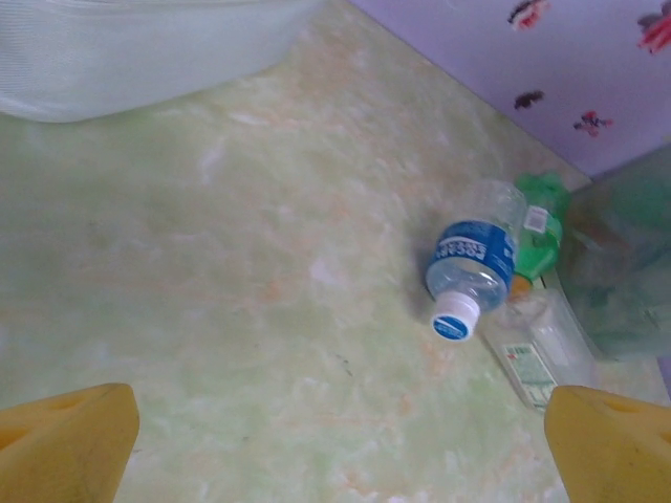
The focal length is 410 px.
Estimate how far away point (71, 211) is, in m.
0.194
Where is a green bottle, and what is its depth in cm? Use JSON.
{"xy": [548, 198], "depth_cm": 41.9}
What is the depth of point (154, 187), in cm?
22.3
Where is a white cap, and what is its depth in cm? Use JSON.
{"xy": [457, 311], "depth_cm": 28.2}
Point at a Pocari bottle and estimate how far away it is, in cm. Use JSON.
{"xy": [469, 272], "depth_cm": 29.7}
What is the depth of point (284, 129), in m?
0.300
